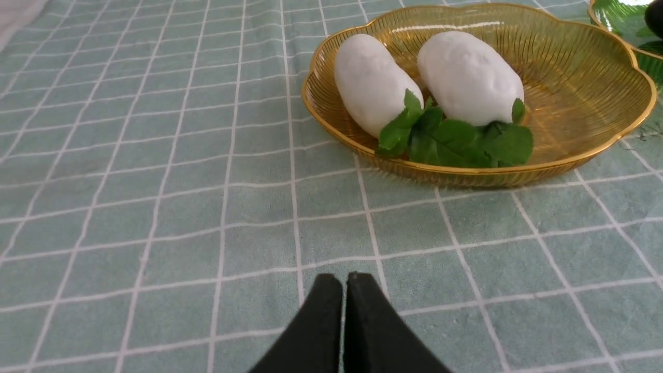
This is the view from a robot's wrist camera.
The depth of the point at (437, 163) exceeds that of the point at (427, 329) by 0.063m.
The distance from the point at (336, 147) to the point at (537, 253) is 0.163m.
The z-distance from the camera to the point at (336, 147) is 0.362m.
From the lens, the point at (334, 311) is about 0.094m away.
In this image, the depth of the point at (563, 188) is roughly 0.307m.
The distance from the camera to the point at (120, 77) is 0.482m.
